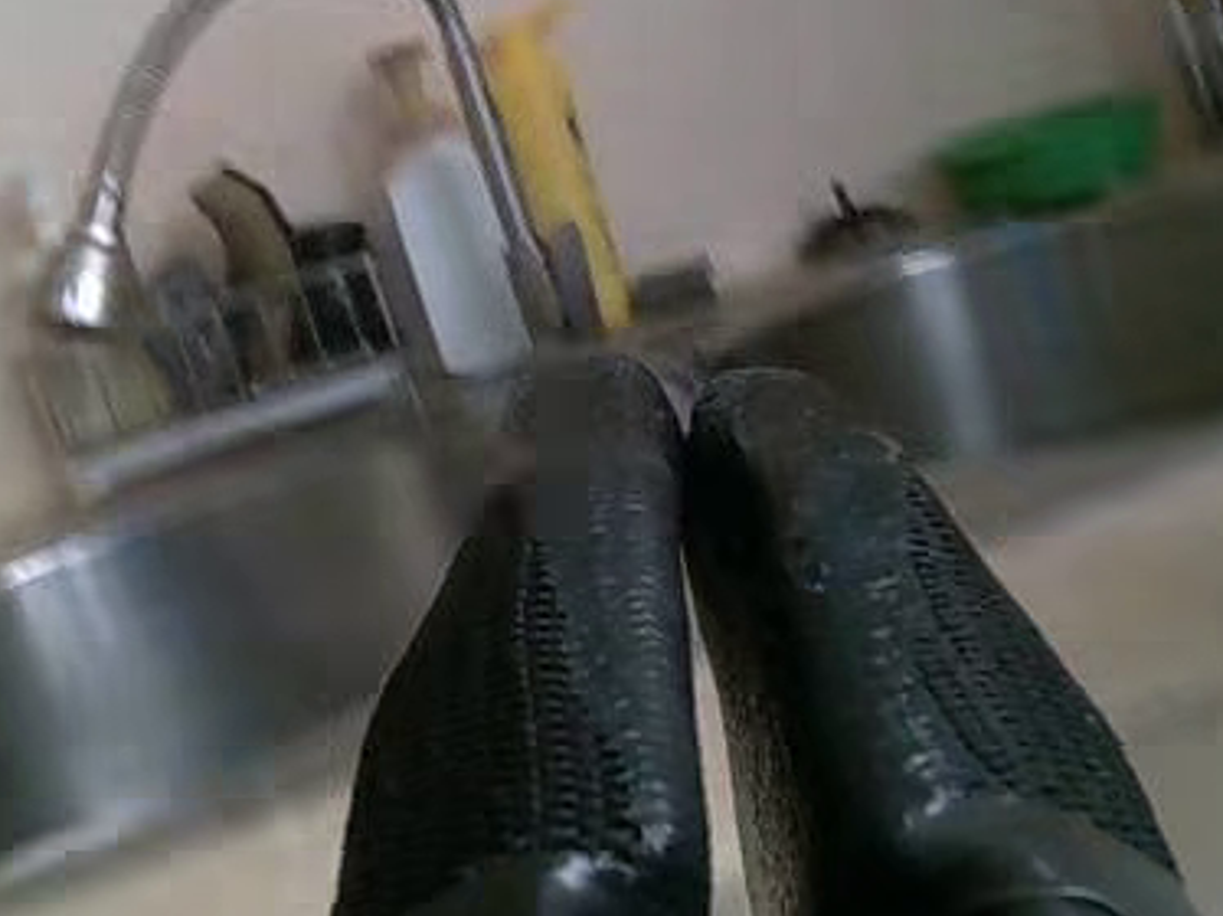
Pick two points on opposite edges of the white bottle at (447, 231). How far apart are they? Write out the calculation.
Actual span ≈ 19.0 cm
Endpoints: (383, 52), (496, 369)
Span in pixels = sqrt((496 - 383)^2 + (369 - 52)^2) = 337 px
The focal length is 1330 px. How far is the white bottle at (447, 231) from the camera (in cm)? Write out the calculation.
Distance = focal length * actual span / span in pixels = 1330 * 19.0 / 337 = 75.0 cm
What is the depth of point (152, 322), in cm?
70.5
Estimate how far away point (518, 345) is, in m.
0.739
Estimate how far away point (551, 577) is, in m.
0.067
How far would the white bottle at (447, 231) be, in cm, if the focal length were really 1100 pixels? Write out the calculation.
Distance = focal length * actual span / span in pixels = 1100 * 19.0 / 337 = 62.0 cm
